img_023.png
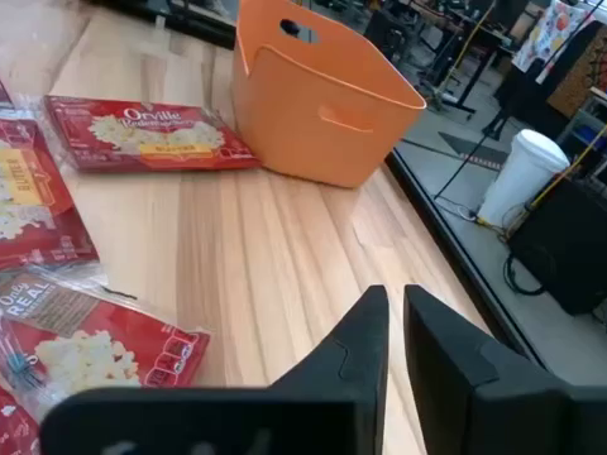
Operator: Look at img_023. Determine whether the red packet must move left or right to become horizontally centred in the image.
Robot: right
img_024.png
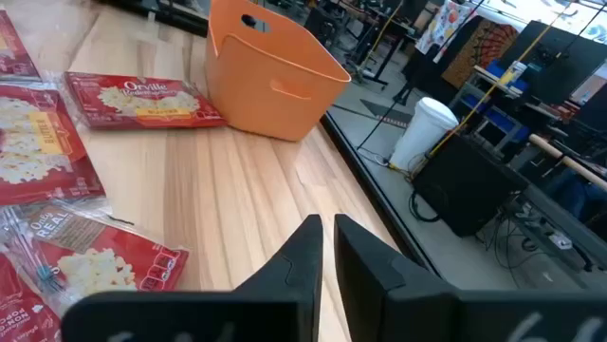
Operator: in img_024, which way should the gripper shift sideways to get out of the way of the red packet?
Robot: right
